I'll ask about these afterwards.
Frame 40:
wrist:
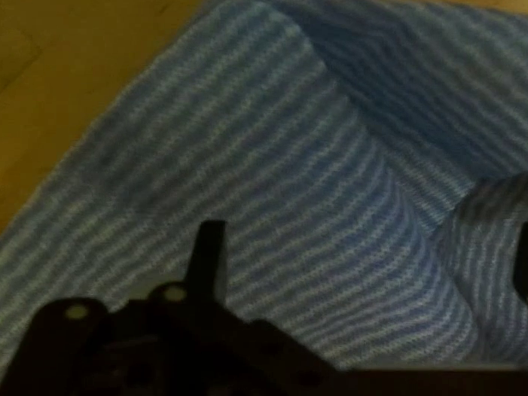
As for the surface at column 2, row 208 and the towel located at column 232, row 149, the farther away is the surface at column 2, row 208.
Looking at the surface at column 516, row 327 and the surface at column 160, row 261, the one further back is the surface at column 516, row 327.
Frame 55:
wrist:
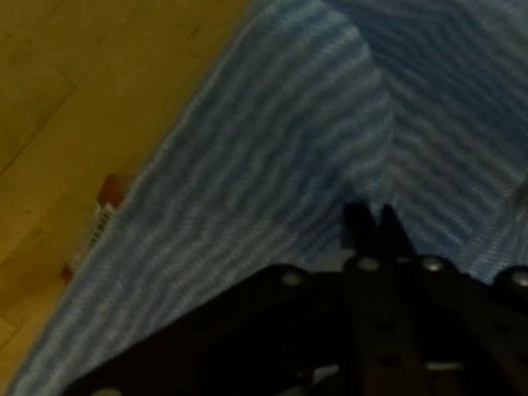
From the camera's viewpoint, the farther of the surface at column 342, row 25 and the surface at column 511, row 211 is the surface at column 511, row 211.
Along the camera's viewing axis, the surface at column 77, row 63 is 21.1 cm out.
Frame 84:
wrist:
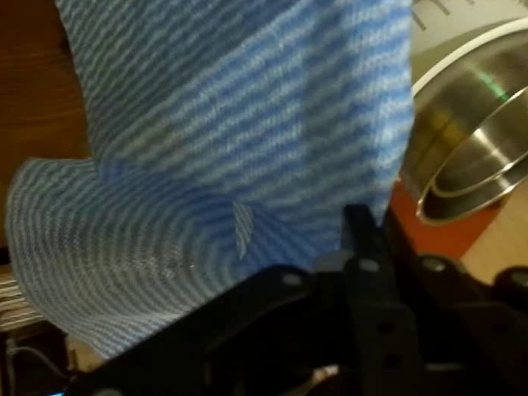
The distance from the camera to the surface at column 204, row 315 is 10.8 cm.
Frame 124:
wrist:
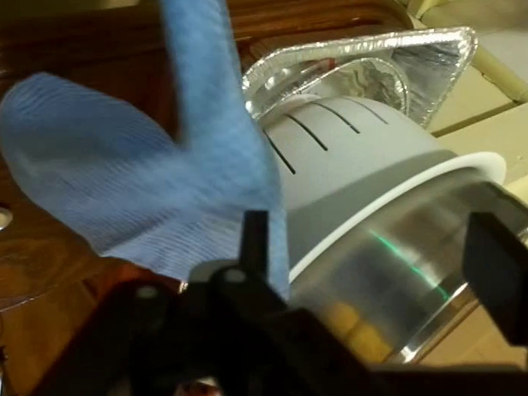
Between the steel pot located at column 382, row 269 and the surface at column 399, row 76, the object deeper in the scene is the surface at column 399, row 76.
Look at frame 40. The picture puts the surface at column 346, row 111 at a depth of 16.5 cm.
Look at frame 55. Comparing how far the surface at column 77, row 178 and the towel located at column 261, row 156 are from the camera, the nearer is the towel located at column 261, row 156.
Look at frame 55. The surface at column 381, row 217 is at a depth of 15.7 cm.
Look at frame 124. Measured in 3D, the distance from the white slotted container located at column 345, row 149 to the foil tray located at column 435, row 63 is 14.1 cm.
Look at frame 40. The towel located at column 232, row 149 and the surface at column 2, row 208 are 13.1 cm apart.
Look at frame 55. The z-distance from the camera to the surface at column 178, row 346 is 9.9 cm.
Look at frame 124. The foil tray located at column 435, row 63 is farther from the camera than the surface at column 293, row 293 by 10.9 cm.
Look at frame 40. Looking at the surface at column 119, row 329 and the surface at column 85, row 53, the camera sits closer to the surface at column 119, row 329.
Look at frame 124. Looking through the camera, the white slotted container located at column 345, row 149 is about 39.4 cm away.
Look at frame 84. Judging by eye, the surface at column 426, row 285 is 12.0 cm from the camera.
